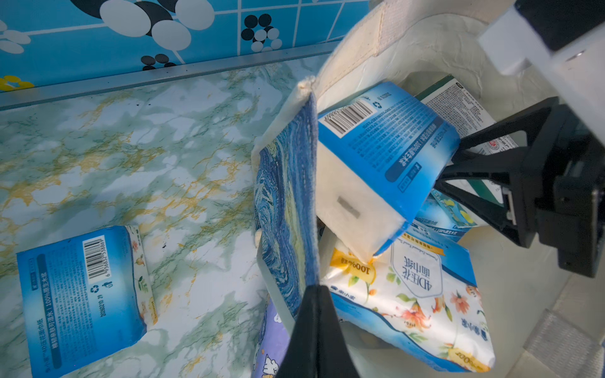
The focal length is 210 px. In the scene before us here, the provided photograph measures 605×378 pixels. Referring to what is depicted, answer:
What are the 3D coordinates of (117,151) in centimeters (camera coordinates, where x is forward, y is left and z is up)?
(32.4, 30.0, 3.8)

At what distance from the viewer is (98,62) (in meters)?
0.334

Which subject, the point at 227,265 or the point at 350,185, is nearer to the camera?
the point at 350,185

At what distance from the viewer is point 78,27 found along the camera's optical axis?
0.286m

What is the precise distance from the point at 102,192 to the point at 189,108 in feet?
0.566

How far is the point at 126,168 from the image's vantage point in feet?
1.060

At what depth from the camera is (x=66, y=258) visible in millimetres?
233

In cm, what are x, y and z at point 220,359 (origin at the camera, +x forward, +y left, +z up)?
(30.8, 13.4, -24.9)

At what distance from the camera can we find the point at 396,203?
0.434 ft

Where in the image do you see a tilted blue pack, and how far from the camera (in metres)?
(386, 147), 0.151 metres

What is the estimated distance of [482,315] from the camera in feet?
0.523

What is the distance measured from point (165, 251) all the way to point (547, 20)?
431 mm

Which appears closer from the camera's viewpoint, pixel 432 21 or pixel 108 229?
pixel 432 21

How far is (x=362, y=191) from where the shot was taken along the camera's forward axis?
13.8cm

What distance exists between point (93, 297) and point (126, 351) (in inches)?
4.15

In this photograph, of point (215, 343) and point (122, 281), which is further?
point (215, 343)

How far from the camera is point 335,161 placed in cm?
14.1

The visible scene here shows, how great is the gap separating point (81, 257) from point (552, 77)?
42.0cm
